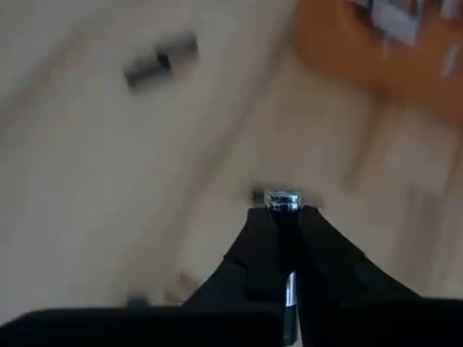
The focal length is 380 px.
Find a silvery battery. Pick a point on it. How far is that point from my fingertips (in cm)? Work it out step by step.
Where the fingertips would meet: at (275, 224), depth: about 10.9 cm
Silvery battery: at (394, 20), depth: about 28.6 cm
Ahead = object depth - fingertip depth = 28.6 - 10.9 = 17.7 cm
Right of the fingertips: about 10.7 cm
Down from the fingertips: about -12.3 cm
Distance = sqrt(ahead^2 + right^2 + down^2) = sqrt(17.7^2 + 10.7^2 + (-12.3)^2) = 24.1 cm
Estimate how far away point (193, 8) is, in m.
0.286
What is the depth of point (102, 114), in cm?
23.9
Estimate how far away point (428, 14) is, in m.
0.309
